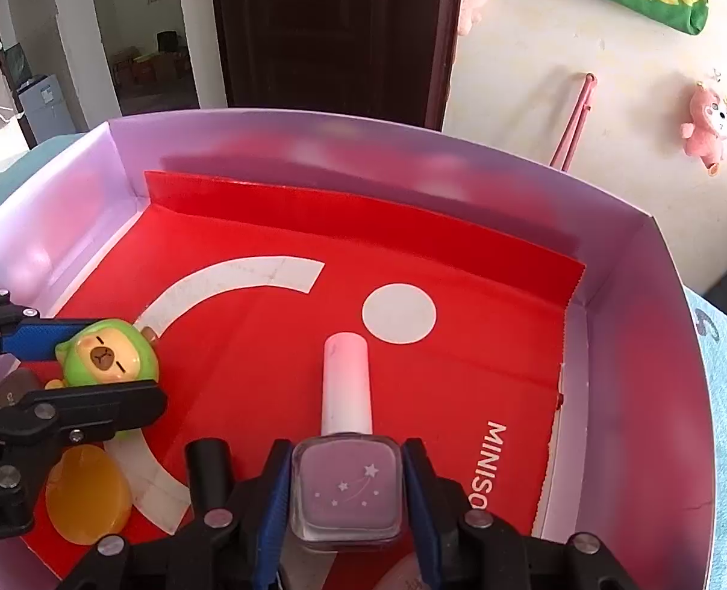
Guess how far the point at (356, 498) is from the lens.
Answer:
9.0 centimeters.
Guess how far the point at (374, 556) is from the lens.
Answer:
9.5 centimeters.
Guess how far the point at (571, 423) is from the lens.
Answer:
12.5 centimeters.
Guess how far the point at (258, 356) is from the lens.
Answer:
14.4 centimeters.
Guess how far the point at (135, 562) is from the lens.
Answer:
5.2 centimeters.
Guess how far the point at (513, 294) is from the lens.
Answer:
16.3 centimeters.
